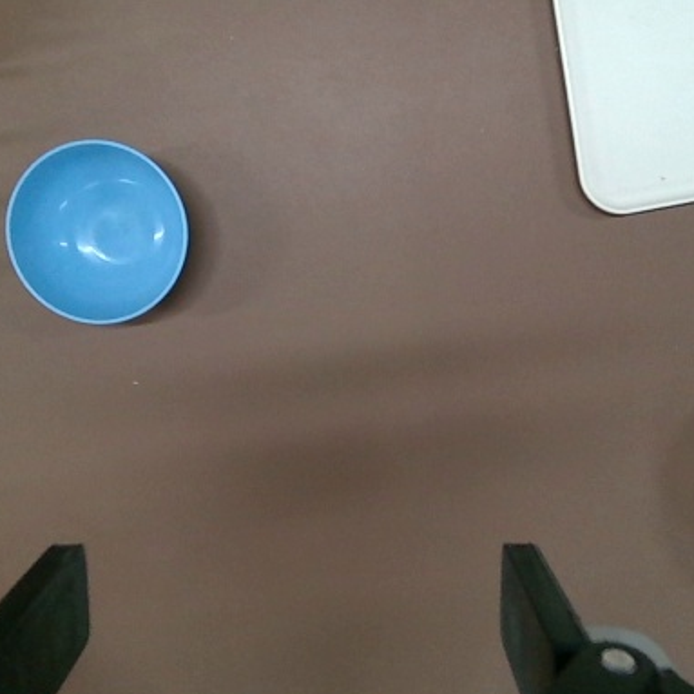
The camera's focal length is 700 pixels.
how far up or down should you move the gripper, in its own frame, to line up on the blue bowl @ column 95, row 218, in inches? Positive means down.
-3.4
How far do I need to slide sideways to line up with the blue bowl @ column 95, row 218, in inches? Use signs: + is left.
7.2
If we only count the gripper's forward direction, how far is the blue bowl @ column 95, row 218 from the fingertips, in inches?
15.5
